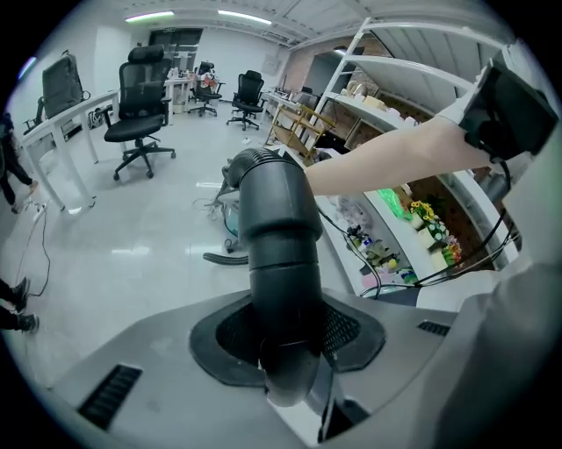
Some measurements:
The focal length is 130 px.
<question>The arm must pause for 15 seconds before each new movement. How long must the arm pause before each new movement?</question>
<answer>It must pause for 15 seconds.</answer>
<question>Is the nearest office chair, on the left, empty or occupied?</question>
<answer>Empty</answer>
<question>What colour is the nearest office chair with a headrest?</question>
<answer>The office chair is black.</answer>
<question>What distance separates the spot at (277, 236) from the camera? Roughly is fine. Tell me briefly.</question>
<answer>Estimated at 88 millimetres.</answer>
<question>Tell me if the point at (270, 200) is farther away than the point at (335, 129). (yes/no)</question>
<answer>no</answer>
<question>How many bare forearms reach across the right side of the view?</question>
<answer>Just one</answer>
